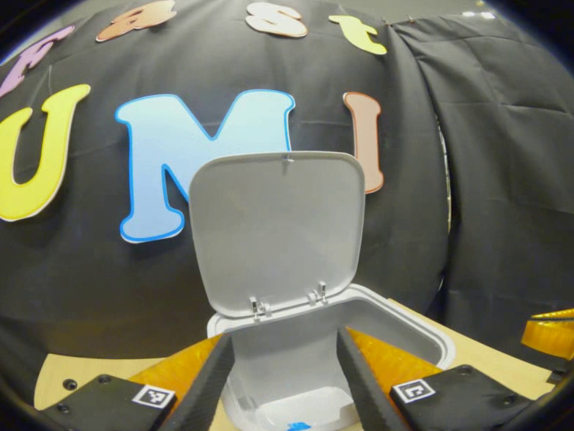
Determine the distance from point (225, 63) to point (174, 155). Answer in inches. about 11in
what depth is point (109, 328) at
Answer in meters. about 0.36m
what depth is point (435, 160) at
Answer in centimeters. about 55cm
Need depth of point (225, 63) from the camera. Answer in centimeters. about 41cm
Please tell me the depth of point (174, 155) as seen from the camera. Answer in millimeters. about 390mm
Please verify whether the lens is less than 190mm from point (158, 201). no
